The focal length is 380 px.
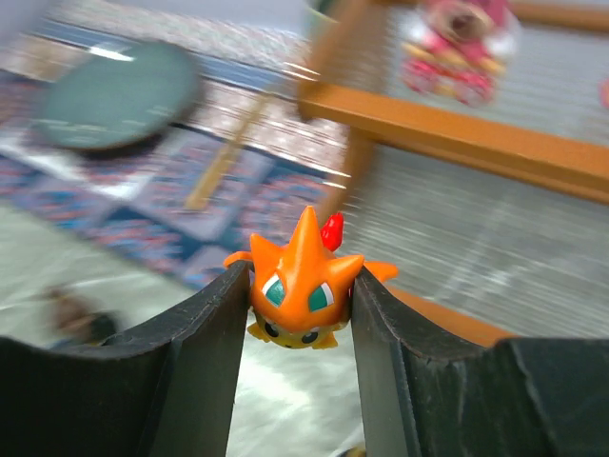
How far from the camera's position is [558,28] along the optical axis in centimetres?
23.0

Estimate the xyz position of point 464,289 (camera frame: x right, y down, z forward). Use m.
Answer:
(0.124, 0.051, 0.301)

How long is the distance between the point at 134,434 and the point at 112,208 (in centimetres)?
36.1

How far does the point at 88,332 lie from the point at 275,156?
23.6 centimetres

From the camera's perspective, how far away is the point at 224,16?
23.11 inches

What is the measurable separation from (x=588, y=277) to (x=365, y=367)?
286 millimetres

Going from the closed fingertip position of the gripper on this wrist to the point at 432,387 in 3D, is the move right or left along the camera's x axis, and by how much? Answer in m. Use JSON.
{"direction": "right", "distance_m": 0.021}

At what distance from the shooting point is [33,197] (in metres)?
0.396

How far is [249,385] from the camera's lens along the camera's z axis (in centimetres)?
27.5

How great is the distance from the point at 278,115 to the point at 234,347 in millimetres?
360

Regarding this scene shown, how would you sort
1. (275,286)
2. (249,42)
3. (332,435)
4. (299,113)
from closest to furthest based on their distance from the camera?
(275,286)
(299,113)
(332,435)
(249,42)

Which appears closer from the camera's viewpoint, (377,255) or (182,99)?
(377,255)

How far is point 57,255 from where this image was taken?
0.356 m

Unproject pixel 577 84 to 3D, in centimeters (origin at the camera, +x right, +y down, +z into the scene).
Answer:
(15.4, -8.2, 21.4)

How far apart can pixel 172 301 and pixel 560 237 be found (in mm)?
338

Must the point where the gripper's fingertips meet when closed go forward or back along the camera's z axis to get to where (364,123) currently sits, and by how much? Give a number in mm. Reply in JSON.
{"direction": "forward", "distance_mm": 49}

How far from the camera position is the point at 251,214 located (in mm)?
361

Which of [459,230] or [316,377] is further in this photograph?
[459,230]

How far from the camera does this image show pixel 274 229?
1.146 ft

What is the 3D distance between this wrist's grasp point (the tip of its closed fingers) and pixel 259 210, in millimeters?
220

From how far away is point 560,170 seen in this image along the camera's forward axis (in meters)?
0.168

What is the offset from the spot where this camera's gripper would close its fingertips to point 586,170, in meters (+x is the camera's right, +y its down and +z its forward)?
(0.126, -0.043, 0.014)

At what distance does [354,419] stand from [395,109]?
8.04 inches

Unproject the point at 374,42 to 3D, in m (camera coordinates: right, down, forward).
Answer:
(0.045, -0.130, 0.264)

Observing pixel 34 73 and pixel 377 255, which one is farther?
pixel 34 73

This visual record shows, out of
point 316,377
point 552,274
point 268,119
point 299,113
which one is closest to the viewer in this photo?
point 299,113

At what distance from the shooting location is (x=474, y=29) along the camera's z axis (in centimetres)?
17.3
